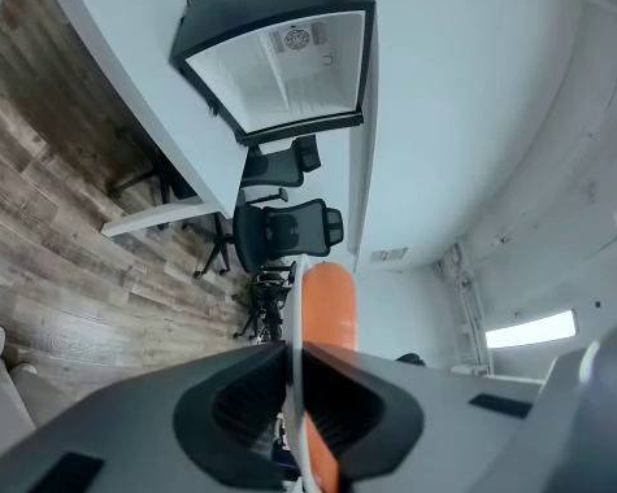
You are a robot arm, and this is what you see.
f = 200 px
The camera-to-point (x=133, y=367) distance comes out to 0.70 m.
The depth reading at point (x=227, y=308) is 1.74 m.
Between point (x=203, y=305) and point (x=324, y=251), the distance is 1.11 m.
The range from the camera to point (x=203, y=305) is 1.39 m.
